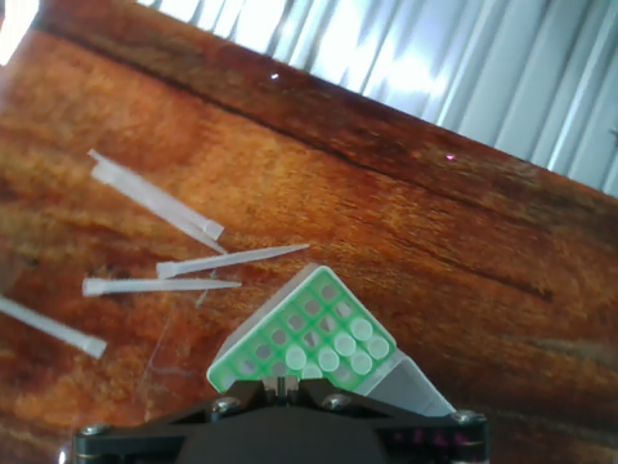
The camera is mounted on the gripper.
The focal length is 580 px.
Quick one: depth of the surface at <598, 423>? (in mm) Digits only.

600

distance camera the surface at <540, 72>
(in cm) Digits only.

59.2

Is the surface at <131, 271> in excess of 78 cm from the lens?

no

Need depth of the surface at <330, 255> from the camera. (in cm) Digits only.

57.8

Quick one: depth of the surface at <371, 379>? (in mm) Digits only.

444

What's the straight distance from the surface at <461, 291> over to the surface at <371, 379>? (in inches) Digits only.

7.3

